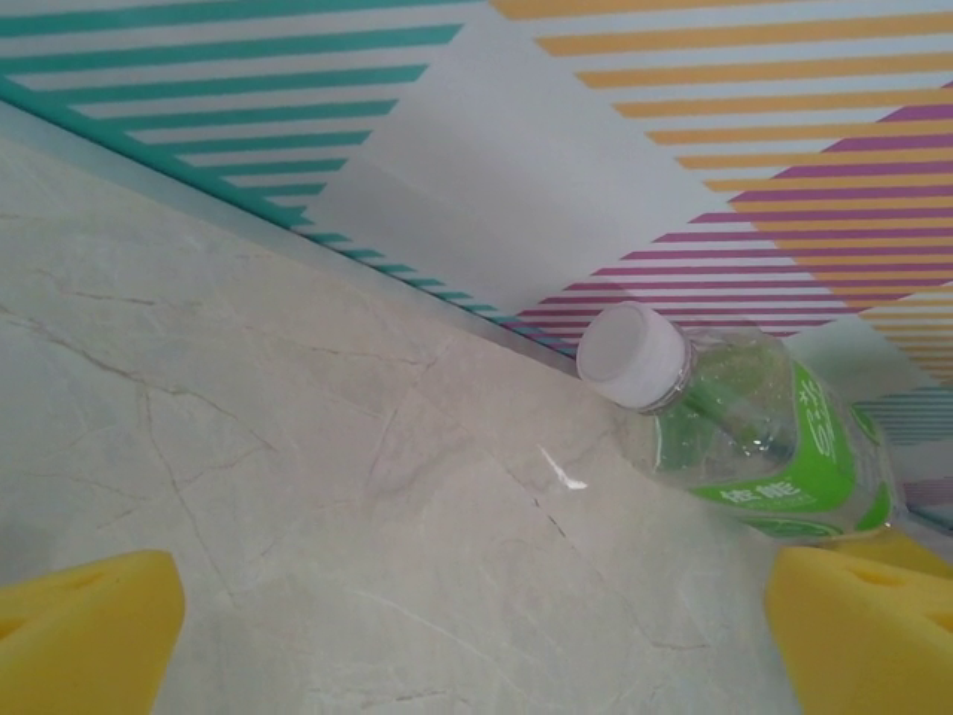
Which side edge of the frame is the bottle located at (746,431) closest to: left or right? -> Right
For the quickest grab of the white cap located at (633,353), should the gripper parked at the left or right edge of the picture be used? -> Right
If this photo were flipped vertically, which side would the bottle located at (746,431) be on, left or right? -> Right
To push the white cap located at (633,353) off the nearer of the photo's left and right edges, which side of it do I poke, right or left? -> Left
